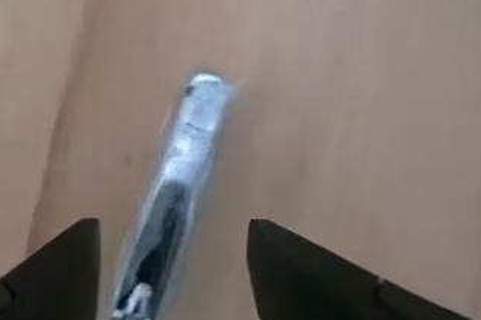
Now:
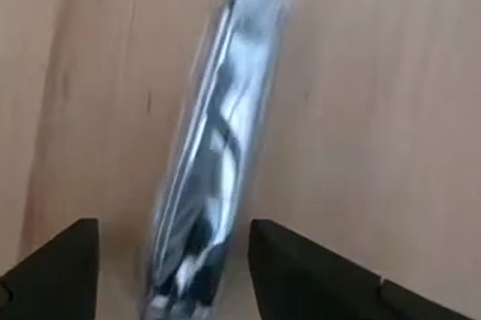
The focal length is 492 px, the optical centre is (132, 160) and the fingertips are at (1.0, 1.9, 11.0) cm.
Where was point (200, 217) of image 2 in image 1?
[155, 249]
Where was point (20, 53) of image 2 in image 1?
[34, 117]
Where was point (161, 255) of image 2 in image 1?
[123, 278]
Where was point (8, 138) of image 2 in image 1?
[22, 179]
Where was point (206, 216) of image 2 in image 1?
[160, 248]
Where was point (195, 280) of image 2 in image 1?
[146, 298]
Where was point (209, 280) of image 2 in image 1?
[155, 300]
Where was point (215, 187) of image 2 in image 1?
[168, 228]
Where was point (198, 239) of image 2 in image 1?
[152, 266]
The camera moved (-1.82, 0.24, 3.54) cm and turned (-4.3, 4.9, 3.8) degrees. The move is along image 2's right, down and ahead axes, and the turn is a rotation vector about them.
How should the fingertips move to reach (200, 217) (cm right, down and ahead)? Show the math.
Same point in image 1: (155, 249)
Lens distortion: small
Without the rotation = (155, 249) rotated by (4.3, -4.9, -3.8) degrees = (117, 211)
Shift in x = 117 - 200 = -83 px
Pixels from centre = 117 - 132 = -15 px
Depth = (focal length · move right - pixels from centre · move ahead) / shift = (492 · (-1.82) - (-15) · 3.54) / (-83) = (-895.44 - (-53.1)) / (-83) = -842.34 / (-83) = 10.1 cm
Right of the camera = (x - centre x) · depth / focal length = (200 - 132) · 10.1 / 492 = 1.4 cm
Down from the camera = (y - centre y) · depth / focal length = (217 - 160) · 10.1 / 492 = 1.2 cm
Offset = (right, down, depth) - fingertips = (1.4, 1.2, 10.1) - (1.0, 1.9, 11.0) = (0.4, -0.7, -0.9) cm
Between the fingers? yes
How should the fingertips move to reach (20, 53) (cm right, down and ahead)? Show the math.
Same point in image 1: (34, 117)
Lens distortion: small
Without the rotation = (34, 117) rotated by (4.3, -4.9, -3.8) degrees = (-16, 86)
Shift in x = -16 - 20 = -36 px
Pixels from centre = -16 - 132 = -148 px
Depth = (focal length · move right - pixels from centre · move ahead) / shift = (492 · (-1.82) - (-148) · 3.54) / (-36) = (-895.44 - (-523.92)) / (-36) = -371.52 / (-36) = 10.3 cm
Right of the camera = (x - centre x) · depth / focal length = (20 - 132) · 10.3 / 492 = -2.3 cm
Down from the camera = (y - centre y) · depth / focal length = (53 - 160) · 10.3 / 492 = -2.2 cm
Offset = (right, down, depth) - fingertips = (-2.3, -2.2, 10.3) - (1.0, 1.9, 11.0) = (-3.3, -4.1, -0.7) cm
Between the fingers? no
